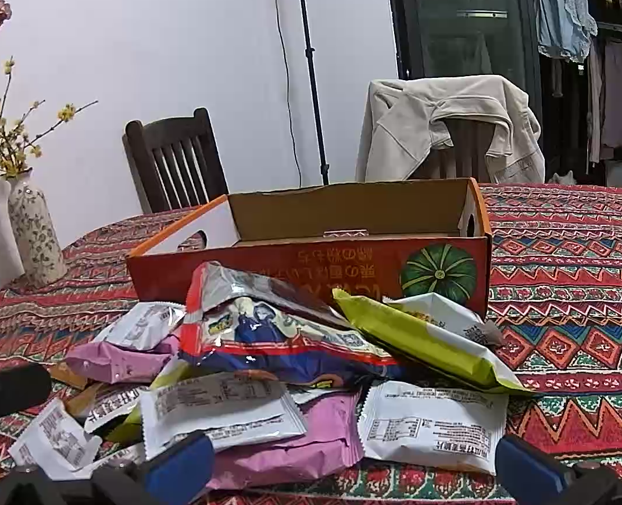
| lens-to-spot at pixel x=546, y=411 distance | 20.9 centimeters. |
| far object the spot at pixel x=119, y=390 vs the spot at pixel x=581, y=169 | The spot at pixel x=581, y=169. |
| the spot at pixel x=114, y=113 depth from viewpoint | 97.4 centimeters. |
| distance from camera to the spot at pixel x=168, y=13 | 116.4 centimeters. |
